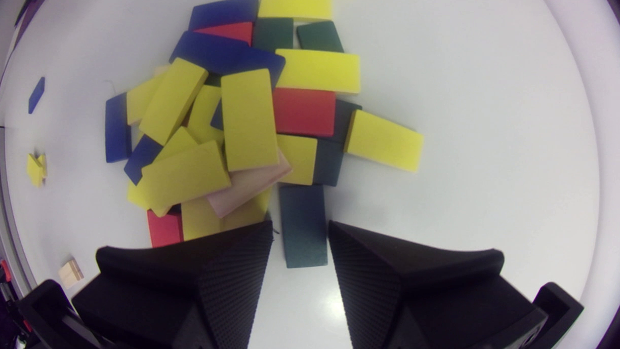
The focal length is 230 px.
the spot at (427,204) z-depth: 11.9 centimeters
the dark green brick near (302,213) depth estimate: 11.1 centimeters
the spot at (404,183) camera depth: 11.8 centimeters
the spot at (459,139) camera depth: 11.9 centimeters
